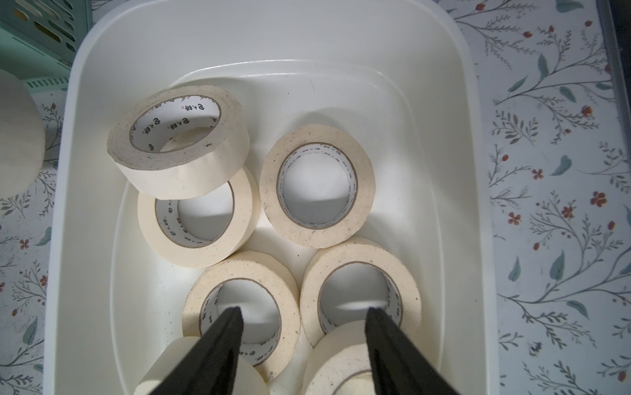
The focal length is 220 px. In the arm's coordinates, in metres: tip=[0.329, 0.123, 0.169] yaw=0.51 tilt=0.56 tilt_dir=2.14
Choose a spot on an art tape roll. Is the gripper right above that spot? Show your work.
Art tape roll: at (312, 139)
Going straight down, the gripper lands at: (314, 262)
Offset right in the image ≈ -0.002 m
Offset up in the image ≈ 0.118 m
Image right, in the arm's axes = (cos(yaw), sin(yaw)) = (cos(0.51), sin(0.51)) = (0.873, 0.488)
Image up, in the arm's axes = (-sin(yaw), cos(yaw)) = (-0.488, 0.873)
Move = offset right · image right + offset up · image up = -0.002 · (0.873, 0.488) + 0.118 · (-0.488, 0.873) = (-0.059, 0.102) m
Goal = tip + move = (0.329, 0.123) + (-0.059, 0.102) = (0.270, 0.225) m
Length of the move = √((-0.059)² + 0.102²) = 0.118 m
Lined up (within 0.02 m)? 0.118 ≥ 0.02, so no
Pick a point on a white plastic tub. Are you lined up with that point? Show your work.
White plastic tub: at (366, 66)
Going straight down, the gripper lands at: (314, 262)
Offset right in the image ≈ 0.064 m
Offset up in the image ≈ 0.212 m
Image right, in the arm's axes = (cos(yaw), sin(yaw)) = (cos(0.51), sin(0.51)) = (0.873, 0.488)
Image up, in the arm's axes = (-sin(yaw), cos(yaw)) = (-0.488, 0.873)
Move = offset right · image right + offset up · image up = 0.064 · (0.873, 0.488) + 0.212 · (-0.488, 0.873) = (-0.048, 0.216) m
Goal = tip + move = (0.329, 0.123) + (-0.048, 0.216) = (0.281, 0.339) m
Length of the move = √((-0.048)² + 0.216²) = 0.221 m
Lined up (within 0.02 m)? 0.221 ≥ 0.02, so no
